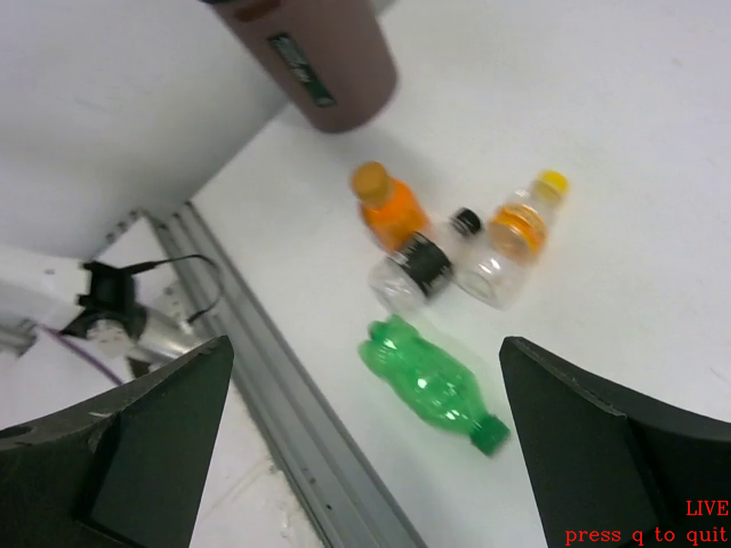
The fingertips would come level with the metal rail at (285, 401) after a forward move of 15.4cm.
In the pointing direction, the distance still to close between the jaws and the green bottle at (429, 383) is 11.1cm.
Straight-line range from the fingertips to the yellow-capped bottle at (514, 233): 31.1cm.
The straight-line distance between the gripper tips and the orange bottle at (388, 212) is 32.3cm.
